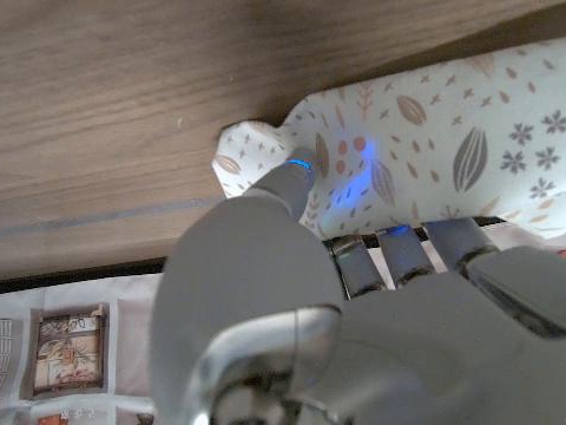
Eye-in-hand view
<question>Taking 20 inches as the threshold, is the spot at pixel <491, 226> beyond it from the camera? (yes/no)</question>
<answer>no</answer>
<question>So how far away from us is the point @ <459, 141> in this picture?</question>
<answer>3.9 inches</answer>
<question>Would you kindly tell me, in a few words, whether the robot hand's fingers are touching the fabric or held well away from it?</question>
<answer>Touching or nearly touching it</answer>
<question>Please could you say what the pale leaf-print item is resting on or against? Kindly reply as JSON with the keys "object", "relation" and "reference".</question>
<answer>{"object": "pale leaf-print item", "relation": "on or against", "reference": "brown wood-grain surface"}</answer>
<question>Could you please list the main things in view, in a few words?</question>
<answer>Grey robotic hand, patterned white fabric item, wood-grain surface, printed sheet</answer>
